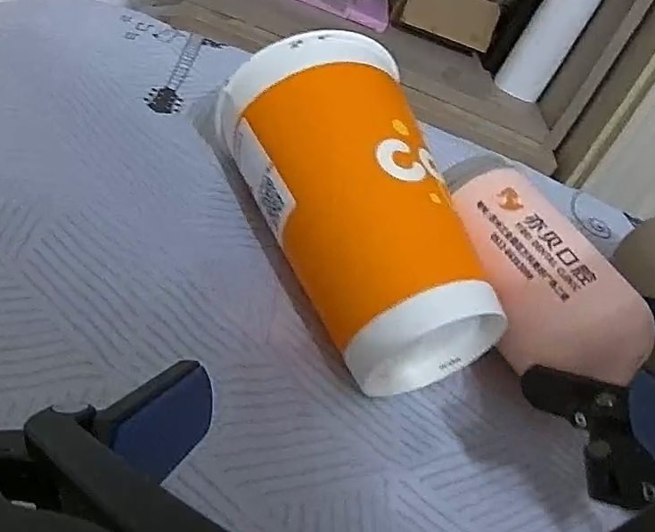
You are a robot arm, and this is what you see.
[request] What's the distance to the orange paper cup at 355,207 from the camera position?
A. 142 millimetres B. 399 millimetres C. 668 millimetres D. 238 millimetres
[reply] D. 238 millimetres
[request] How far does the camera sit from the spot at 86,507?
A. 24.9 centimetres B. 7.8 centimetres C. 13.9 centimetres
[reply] B. 7.8 centimetres
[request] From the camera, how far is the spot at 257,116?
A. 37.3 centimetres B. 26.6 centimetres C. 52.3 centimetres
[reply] B. 26.6 centimetres
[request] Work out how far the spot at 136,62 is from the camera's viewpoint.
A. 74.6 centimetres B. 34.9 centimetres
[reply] B. 34.9 centimetres
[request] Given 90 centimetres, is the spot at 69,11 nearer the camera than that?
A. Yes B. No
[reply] A. Yes
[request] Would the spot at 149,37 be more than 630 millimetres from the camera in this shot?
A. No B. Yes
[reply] A. No
